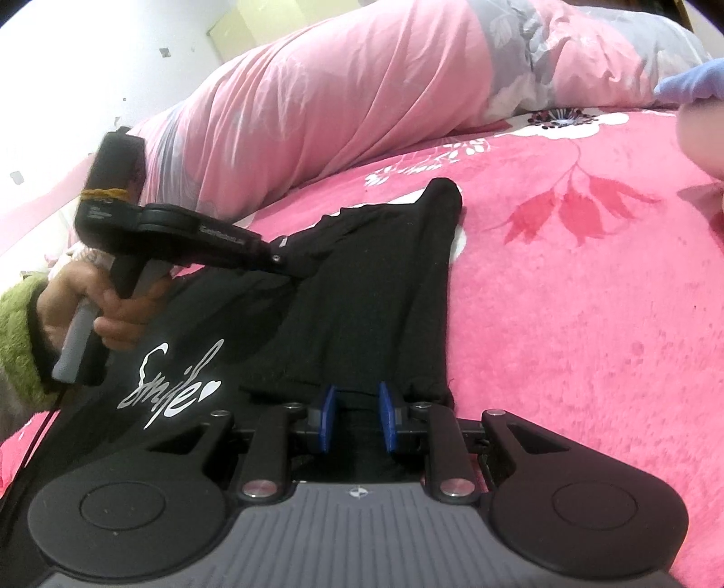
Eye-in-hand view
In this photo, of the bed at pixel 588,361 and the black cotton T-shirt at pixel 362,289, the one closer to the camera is the bed.
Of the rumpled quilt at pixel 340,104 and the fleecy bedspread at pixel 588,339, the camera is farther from the rumpled quilt.
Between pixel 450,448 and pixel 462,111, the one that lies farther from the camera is pixel 462,111.
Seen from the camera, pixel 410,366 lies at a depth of 14.7 centimetres.
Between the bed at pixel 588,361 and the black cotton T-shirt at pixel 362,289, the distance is 13.0 centimetres.
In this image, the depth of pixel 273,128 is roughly 47.5 centimetres.
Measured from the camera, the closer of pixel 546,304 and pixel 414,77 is pixel 546,304.
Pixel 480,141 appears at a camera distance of 43.3 centimetres.
